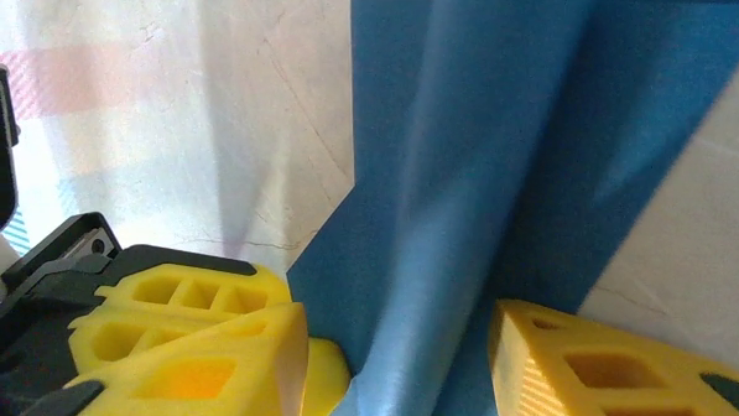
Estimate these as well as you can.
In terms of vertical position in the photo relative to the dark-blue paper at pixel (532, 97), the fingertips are further down.
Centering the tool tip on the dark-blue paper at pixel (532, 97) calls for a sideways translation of 2 centimeters to the right.
